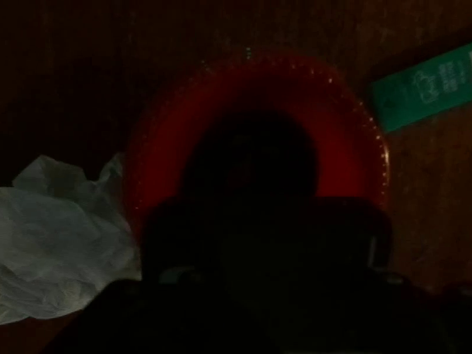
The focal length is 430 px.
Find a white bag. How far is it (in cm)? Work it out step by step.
Location: (41, 244)
Edges: (18, 175), (43, 318)
Size in the image = sqrt((43 - 18)**2 + (318 - 175)**2) = 145 px
Actual size ~ 10.2 cm
Distance = focal length * actual size / size in the image = 430 * 10.2 / 145 = 30.2 cm
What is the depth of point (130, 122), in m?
0.277
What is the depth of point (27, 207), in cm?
27.9
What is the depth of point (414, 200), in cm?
29.4
